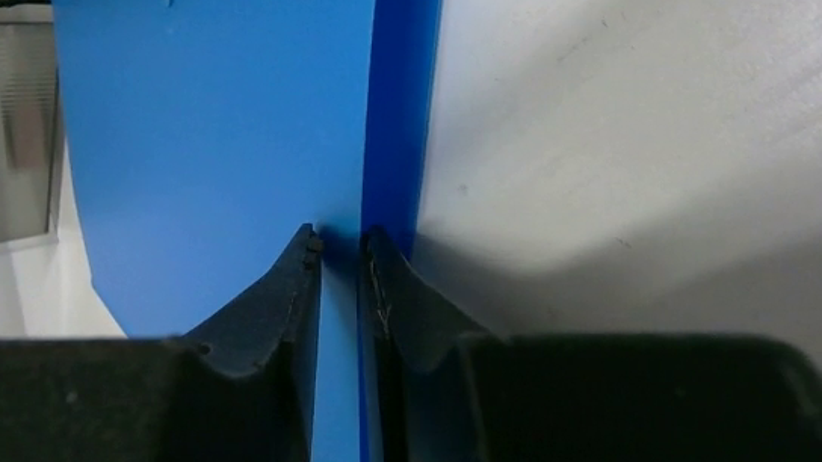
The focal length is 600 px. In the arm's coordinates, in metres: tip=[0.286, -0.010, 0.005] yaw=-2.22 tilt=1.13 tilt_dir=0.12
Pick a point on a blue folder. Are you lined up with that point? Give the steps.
Blue folder: pixel (234, 80)
Spot straight below the gripper: (373, 230)
Error right in the picture ≈ -0.039 m
Error up in the picture ≈ 0.040 m
Picture right, in the arm's axes = (cos(yaw), sin(yaw)) = (cos(-2.22), sin(-2.22)) = (-0.605, -0.797)
Picture up, in the arm's axes = (-sin(yaw), cos(yaw)) = (0.797, -0.605)
Move = error right × picture right + error up × picture up = -0.039 × (-0.605, -0.797) + 0.040 × (0.797, -0.605) = (0.055, 0.007) m
Goal = tip + move = (0.286, -0.010) + (0.055, 0.007) = (0.341, -0.003) m
Length of the move = √(0.055² + 0.007²) = 0.055 m
Lined up (within 0.02 m)? 0.055 ≥ 0.02, so no
